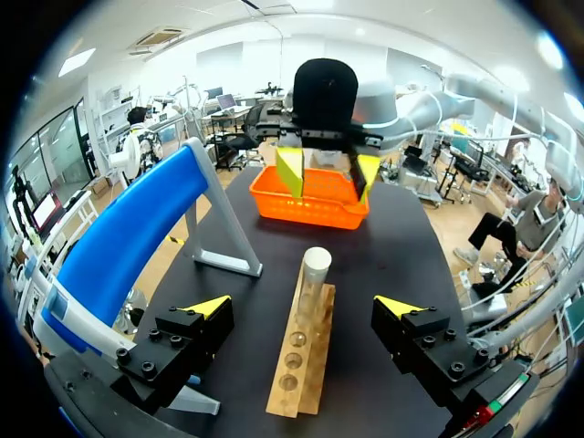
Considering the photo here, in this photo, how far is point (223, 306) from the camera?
92 millimetres

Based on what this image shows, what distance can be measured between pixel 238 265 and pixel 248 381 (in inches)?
9.11

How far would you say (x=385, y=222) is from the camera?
0.525 meters

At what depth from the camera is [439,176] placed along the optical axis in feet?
8.432

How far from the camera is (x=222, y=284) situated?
361mm

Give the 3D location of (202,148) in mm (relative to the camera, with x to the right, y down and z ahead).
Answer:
(-134, -110, 223)

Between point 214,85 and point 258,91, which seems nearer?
point 258,91

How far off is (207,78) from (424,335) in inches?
252.05

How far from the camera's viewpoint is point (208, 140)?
2.404 metres

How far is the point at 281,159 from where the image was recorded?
0.169 metres

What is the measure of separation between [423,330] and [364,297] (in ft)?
1.037

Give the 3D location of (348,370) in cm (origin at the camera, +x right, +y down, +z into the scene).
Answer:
(7.7, 23.3, 24.9)

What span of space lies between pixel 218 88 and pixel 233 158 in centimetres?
347.0

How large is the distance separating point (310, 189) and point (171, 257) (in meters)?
1.363

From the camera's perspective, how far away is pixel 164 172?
17.1 centimetres

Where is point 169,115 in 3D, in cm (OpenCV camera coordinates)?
(-236.5, -203.8, 243.0)

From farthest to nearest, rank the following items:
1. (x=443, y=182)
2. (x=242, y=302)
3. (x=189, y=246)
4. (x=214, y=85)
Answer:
(x=214, y=85) > (x=443, y=182) > (x=189, y=246) > (x=242, y=302)

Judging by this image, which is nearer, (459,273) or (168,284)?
(168,284)

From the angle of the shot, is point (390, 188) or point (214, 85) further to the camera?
point (214, 85)

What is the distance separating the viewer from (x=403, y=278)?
0.385 meters

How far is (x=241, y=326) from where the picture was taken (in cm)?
30.1

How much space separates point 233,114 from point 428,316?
2441mm

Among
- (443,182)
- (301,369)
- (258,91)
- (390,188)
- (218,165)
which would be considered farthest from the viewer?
(258,91)
